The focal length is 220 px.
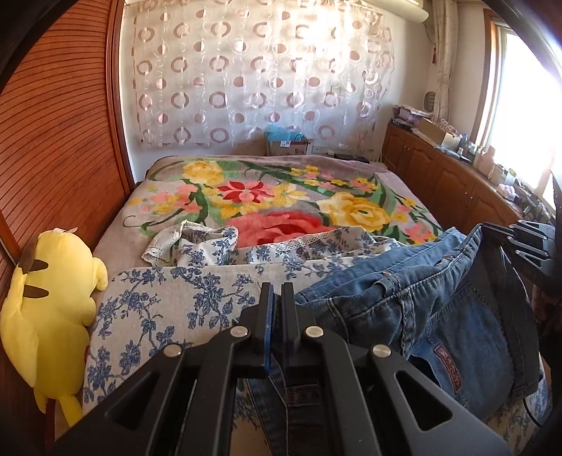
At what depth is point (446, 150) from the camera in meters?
1.17

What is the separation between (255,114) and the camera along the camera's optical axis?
1584 mm

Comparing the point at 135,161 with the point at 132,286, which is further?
the point at 135,161

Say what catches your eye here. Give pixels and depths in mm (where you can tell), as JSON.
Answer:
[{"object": "blue-and-white floral pillow", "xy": [169, 302], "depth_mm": 201}, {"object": "crumpled floral cloth", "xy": [197, 242]}, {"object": "red label", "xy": [448, 368]}, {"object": "wooden headboard", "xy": [53, 140]}, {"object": "yellow plush toy", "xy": [46, 309]}, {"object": "bright flowered blanket", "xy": [281, 196], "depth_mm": 890}]

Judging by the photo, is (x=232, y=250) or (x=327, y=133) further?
(x=327, y=133)

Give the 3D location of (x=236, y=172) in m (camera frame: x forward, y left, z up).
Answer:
(1.003, 0.208, 0.293)

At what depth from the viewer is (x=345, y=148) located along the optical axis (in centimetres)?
183.6

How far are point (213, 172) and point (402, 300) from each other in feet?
3.22

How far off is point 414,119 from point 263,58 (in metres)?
1.37

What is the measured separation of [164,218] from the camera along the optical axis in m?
0.65

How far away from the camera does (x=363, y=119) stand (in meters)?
1.66

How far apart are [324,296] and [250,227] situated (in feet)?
1.77

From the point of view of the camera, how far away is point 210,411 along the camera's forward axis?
39 millimetres

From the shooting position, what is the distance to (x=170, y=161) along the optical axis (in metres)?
1.02

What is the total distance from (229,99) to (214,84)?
183 mm

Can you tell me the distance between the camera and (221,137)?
165.9 centimetres

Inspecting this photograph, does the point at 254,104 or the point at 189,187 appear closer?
the point at 189,187

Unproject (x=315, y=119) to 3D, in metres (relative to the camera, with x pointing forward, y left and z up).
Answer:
(1.668, -0.314, 0.983)
